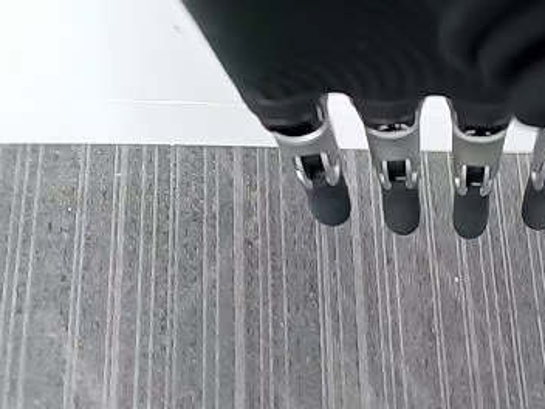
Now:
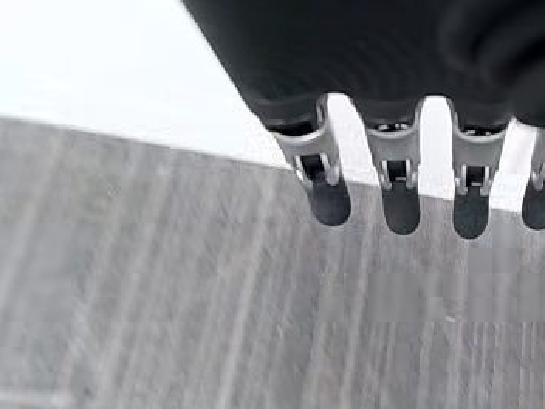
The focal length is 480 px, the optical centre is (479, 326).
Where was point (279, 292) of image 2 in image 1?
[272, 284]
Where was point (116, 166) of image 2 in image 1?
[68, 176]
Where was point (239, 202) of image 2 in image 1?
[207, 195]
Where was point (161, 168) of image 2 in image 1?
[117, 169]
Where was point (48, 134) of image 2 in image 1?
out of view
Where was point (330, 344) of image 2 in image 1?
[338, 329]
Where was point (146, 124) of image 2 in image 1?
[87, 126]
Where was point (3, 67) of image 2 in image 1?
out of view
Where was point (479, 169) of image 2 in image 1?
on the gripper
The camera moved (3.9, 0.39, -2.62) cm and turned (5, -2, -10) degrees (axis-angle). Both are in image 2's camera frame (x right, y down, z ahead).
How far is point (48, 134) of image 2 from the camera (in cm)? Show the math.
In image 1: out of view, so can't triangulate
Depth ≈ 67.2 cm
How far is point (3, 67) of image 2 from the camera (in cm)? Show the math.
In image 1: out of view, so can't triangulate
Depth ≈ 59.6 cm
